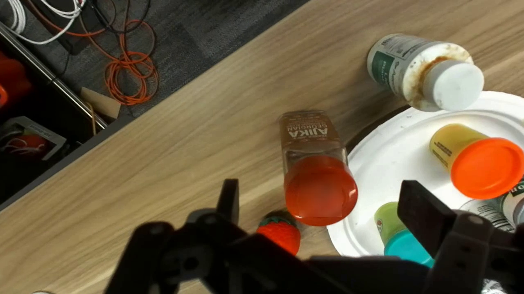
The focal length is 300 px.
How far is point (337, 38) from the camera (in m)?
0.24
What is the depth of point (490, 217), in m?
0.28
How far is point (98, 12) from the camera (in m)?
1.21
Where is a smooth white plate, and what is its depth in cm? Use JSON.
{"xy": [390, 158], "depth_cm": 28.4}
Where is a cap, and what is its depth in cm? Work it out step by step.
Location: (453, 81)
Edge pixels: (447, 110), (458, 60)
Span in the image = sqrt((458 - 447)^2 + (110 - 60)^2) = 51 px
Physical span ≈ 2.6 cm
Distance from the camera = focal length * physical span / span in the image = 300 * 2.6 / 51 = 15.3 cm
